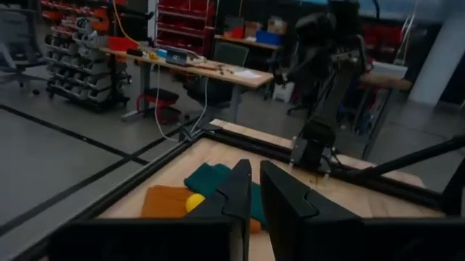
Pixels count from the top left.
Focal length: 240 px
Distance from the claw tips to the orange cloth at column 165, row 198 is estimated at 43.8 cm.
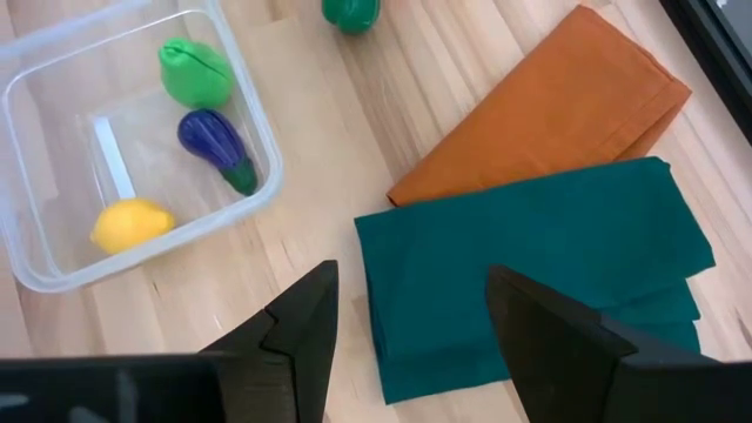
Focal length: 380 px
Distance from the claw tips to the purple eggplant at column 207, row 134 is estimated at 22.0 cm.
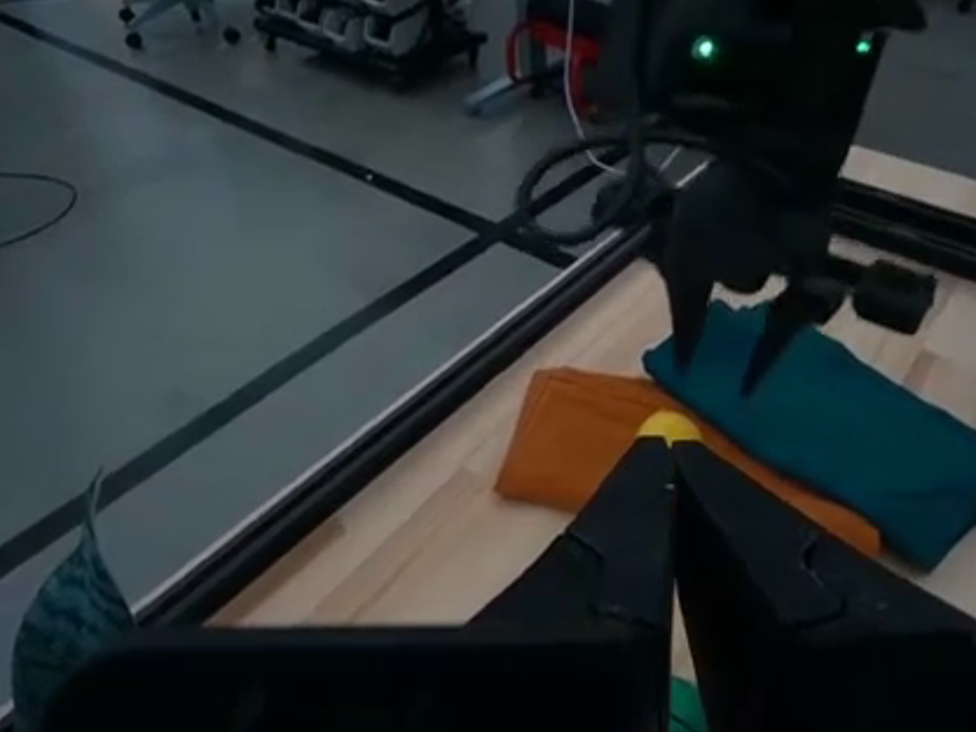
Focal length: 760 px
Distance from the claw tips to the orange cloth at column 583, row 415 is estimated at 41.3 cm.
